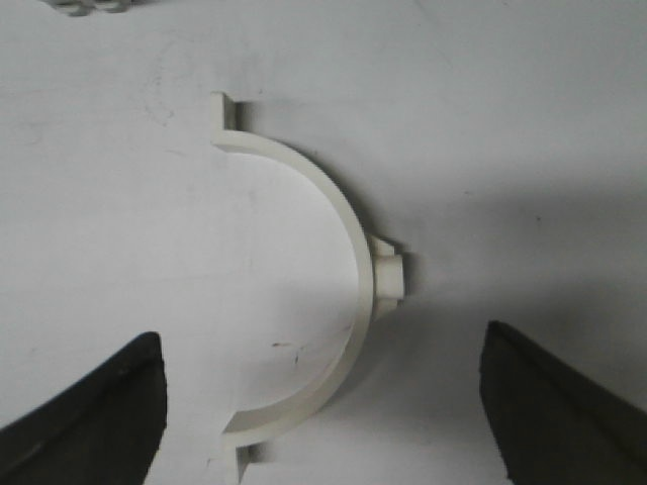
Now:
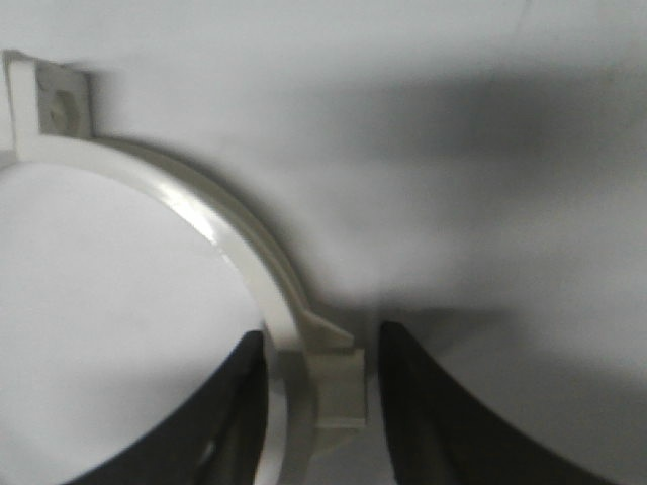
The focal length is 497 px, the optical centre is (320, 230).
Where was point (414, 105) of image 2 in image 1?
out of view
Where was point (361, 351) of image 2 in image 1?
moved
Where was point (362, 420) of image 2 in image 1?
moved
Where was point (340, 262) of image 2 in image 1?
out of view
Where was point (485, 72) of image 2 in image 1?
out of view
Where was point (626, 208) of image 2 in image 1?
out of view
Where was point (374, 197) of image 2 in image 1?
out of view
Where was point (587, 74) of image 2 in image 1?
out of view
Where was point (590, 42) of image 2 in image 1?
out of view
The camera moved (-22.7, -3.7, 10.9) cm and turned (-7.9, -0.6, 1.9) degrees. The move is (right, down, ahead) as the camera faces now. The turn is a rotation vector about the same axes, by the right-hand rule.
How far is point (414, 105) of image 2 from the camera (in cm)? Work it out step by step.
Same point in image 1: out of view, so can't triangulate
Estimated depth ≈ 11.5 cm
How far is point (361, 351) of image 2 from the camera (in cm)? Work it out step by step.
Same point in image 1: it moved, so can't triangulate
Estimated depth ≈ 11.3 cm
